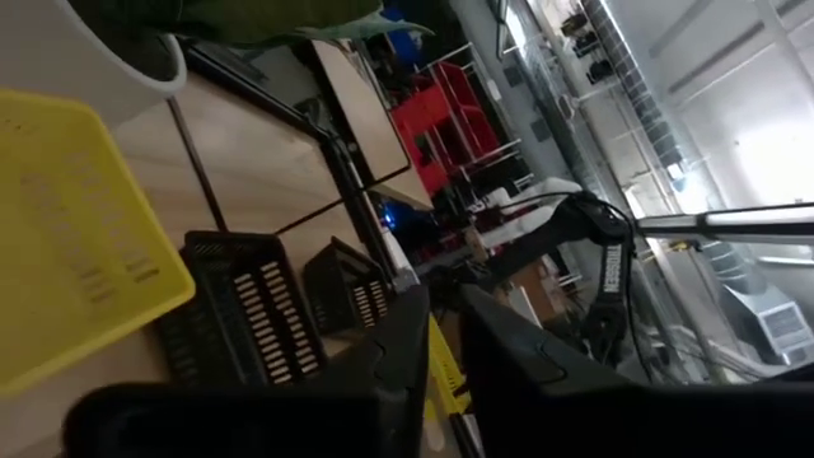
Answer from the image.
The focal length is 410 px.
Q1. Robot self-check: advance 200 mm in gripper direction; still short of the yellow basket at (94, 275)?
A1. No.

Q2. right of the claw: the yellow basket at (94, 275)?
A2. No.

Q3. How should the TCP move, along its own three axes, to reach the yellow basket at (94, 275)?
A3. Left: 176 mm / down: 39 mm / forward: 96 mm.

